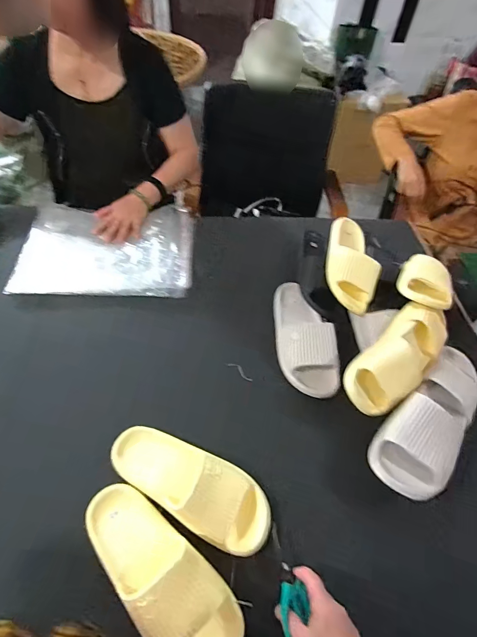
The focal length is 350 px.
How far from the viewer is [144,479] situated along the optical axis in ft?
1.810

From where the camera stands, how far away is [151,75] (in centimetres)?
108.7

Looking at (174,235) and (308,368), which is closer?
(308,368)

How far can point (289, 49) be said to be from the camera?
2069mm

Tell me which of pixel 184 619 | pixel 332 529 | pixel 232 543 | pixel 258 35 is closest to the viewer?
pixel 184 619

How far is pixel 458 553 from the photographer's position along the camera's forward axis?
66.7 centimetres

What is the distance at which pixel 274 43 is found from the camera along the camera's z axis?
2.058 metres

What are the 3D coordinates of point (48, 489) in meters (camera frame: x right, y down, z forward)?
(-0.259, 0.234, 0.474)

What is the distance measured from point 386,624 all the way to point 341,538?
112 millimetres

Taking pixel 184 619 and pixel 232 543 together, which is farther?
pixel 232 543

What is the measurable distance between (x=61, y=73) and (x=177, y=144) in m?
0.326

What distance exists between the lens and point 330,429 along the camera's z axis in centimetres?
63.9

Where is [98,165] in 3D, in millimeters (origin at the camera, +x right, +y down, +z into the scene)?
(-455, -497, 1129)

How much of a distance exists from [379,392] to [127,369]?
424 millimetres

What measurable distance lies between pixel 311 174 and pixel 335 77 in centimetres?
130.2

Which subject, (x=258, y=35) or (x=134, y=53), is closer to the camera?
(x=134, y=53)

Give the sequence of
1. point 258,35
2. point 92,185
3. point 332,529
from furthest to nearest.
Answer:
1. point 258,35
2. point 92,185
3. point 332,529

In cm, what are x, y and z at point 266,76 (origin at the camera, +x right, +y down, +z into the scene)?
(17.3, -151.3, 217.3)

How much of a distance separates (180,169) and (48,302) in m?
0.574

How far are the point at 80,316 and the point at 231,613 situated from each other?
22.88 inches

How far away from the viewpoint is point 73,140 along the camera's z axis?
3.297 ft

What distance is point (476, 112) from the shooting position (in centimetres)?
110.8

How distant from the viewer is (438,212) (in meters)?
1.282
